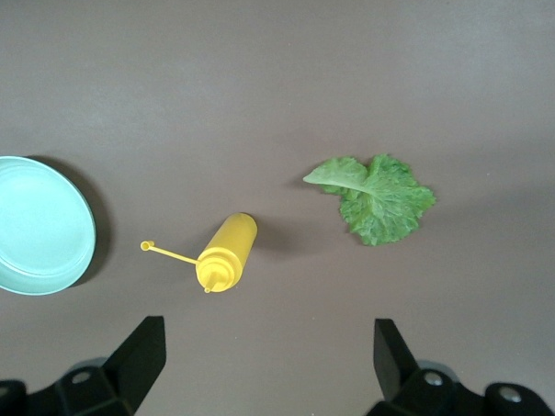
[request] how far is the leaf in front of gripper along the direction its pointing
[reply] 0.303 m
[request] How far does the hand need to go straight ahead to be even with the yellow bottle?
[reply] 0.189 m
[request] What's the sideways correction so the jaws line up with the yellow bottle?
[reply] 0.061 m to the left
